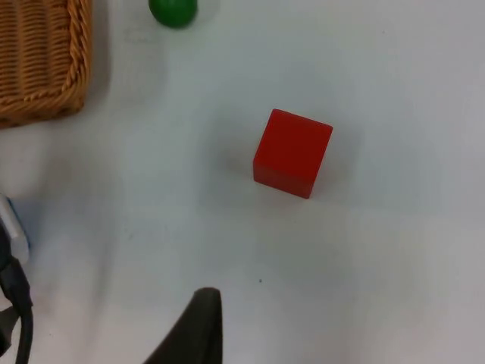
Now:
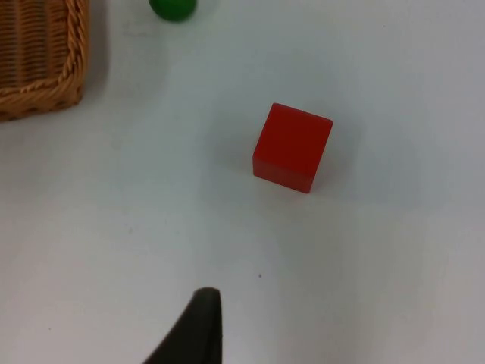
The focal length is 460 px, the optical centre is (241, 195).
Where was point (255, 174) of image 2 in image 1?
[254, 179]
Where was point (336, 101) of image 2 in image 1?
[335, 106]
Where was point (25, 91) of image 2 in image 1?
[28, 99]
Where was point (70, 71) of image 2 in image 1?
[74, 80]
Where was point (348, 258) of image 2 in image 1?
[348, 262]
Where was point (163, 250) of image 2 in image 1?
[165, 255]
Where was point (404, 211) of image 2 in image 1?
[402, 216]
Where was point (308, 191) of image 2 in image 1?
[307, 196]
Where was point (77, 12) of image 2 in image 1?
[80, 21]
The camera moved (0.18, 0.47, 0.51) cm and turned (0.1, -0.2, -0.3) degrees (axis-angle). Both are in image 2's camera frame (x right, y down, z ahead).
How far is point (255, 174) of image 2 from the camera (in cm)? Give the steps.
Match in image 1: (254, 179)
Lens distortion: small
Without the rotation = (254, 179) rotated by (-0.1, 0.2, 0.3) degrees = (256, 180)
Parallax in y = 180 - 174 = 6 px, too small to triangulate
Depth by eye: about 38.1 cm
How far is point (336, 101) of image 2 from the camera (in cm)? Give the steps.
Match in image 1: (335, 106)
Lens distortion: small
Without the rotation = (335, 106) rotated by (-0.1, 0.2, 0.3) degrees = (337, 107)
Parallax in y = 107 - 101 = 6 px, too small to triangulate
Depth by eye: about 40.4 cm
